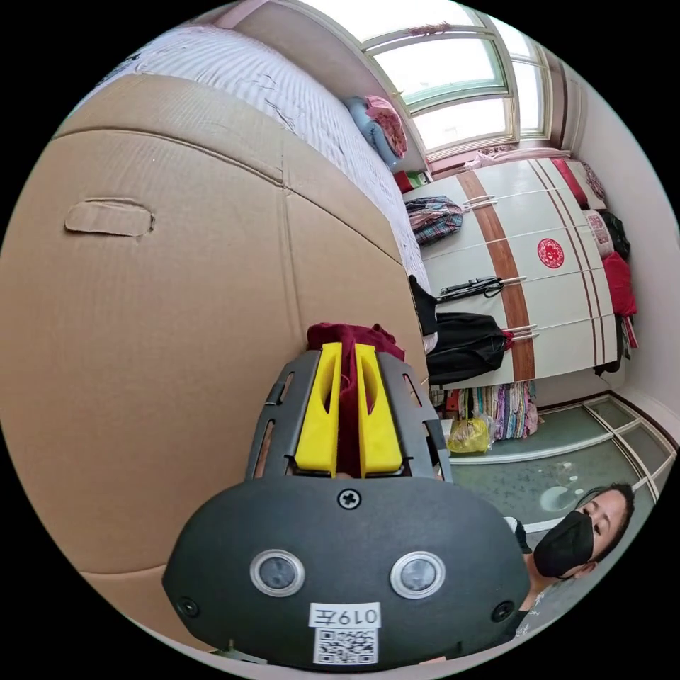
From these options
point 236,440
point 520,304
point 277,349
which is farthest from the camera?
point 520,304

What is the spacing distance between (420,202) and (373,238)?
3.38 meters

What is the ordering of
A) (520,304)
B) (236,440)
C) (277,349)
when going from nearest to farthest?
(236,440) < (277,349) < (520,304)

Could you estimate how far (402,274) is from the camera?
4.320ft

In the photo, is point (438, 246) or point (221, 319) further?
point (438, 246)

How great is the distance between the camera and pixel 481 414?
3319 mm

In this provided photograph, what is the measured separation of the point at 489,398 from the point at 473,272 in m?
2.45

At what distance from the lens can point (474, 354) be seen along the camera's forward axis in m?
3.01

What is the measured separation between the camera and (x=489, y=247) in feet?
9.42

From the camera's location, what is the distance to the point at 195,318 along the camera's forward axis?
0.28 meters

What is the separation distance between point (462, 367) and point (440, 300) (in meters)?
1.30

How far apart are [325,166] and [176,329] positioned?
959 millimetres

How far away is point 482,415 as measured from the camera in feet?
10.79

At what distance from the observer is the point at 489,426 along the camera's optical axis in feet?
10.14

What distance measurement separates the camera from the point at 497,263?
2837 millimetres

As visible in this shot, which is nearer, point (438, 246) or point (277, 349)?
point (277, 349)

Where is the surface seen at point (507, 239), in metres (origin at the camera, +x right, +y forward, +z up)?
(3.028, 2.649, 1.965)

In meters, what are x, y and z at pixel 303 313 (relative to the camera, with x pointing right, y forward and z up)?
(-0.105, 0.496, 0.081)

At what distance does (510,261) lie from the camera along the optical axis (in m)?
2.69

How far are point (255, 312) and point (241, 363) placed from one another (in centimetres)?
11.1

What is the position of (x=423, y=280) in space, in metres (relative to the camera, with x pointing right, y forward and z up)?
(0.902, 2.129, 0.744)

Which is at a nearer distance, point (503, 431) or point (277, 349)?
point (277, 349)

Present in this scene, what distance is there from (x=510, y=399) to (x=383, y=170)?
4448mm
